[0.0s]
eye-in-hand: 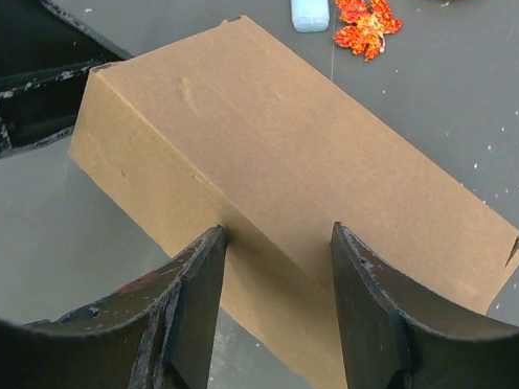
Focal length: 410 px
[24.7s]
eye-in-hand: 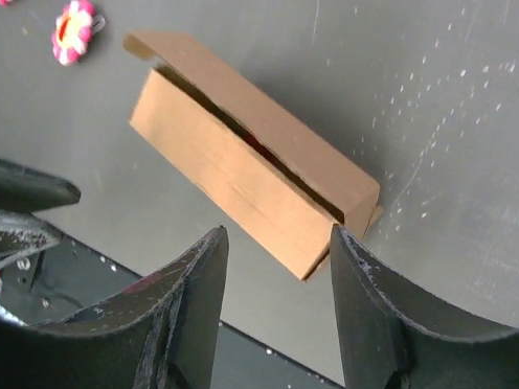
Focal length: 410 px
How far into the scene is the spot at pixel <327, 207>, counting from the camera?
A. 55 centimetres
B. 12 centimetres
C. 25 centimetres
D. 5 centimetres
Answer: C.
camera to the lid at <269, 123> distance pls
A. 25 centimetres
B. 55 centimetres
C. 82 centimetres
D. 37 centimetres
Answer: A.
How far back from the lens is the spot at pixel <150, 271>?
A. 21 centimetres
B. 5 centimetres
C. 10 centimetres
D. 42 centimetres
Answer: D.
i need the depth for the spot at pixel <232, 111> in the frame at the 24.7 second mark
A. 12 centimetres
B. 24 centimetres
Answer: B.
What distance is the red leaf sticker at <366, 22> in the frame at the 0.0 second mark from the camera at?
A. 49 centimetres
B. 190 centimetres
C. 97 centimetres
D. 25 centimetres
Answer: D.
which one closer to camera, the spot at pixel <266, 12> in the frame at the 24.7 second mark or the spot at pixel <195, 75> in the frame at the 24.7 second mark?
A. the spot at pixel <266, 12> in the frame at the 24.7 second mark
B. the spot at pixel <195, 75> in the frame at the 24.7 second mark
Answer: B.
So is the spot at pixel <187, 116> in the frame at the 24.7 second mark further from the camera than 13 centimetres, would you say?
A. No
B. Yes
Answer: B.
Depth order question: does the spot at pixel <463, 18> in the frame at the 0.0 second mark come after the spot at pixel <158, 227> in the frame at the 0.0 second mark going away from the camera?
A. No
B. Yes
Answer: B.
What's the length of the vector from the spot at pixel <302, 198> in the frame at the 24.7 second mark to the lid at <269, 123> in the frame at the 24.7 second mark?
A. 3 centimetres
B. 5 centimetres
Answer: B.
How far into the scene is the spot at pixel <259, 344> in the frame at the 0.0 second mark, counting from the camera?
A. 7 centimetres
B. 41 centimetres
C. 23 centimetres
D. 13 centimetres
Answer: C.
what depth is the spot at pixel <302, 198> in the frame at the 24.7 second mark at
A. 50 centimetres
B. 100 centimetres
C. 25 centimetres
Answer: C.
